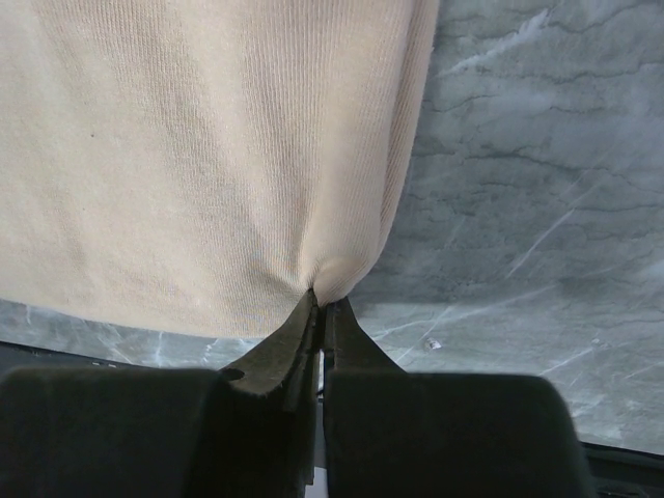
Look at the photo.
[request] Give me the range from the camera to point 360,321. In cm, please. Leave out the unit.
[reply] 16.1
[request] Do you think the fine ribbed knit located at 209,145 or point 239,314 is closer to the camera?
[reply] fine ribbed knit located at 209,145
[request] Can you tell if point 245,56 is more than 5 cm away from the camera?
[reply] Yes
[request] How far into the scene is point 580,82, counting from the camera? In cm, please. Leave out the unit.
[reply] 8.3
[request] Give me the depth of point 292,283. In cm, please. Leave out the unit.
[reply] 13.9
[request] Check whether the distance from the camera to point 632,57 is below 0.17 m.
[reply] Yes
